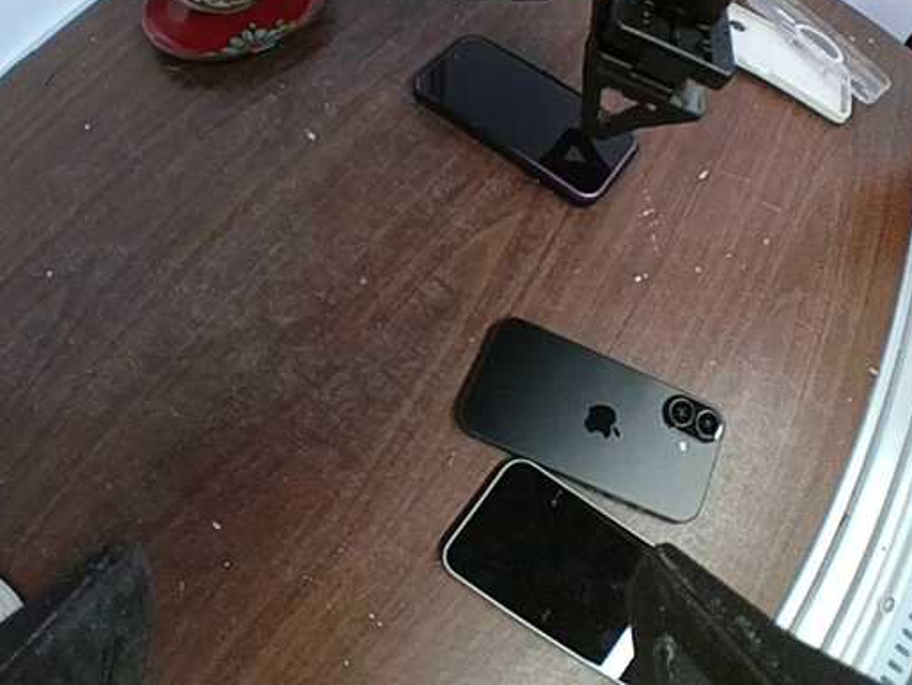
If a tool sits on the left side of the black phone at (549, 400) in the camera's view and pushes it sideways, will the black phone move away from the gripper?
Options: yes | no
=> yes
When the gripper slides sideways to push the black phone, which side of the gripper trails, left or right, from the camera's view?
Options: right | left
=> left
